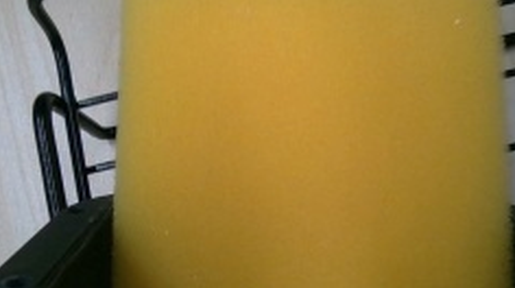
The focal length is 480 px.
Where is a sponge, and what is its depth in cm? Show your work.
Position in the image: (310, 197)
Endpoints: (114, 199), (505, 199)
Apparent span = 505 - 114 = 391 px
Actual span ≈ 6.5 cm
Distance = focal length · actual span / apparent span = 480 · 6.5 / 391 = 8.0 cm
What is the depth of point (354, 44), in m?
0.072
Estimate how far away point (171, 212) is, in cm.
7.6
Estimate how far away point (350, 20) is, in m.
0.073
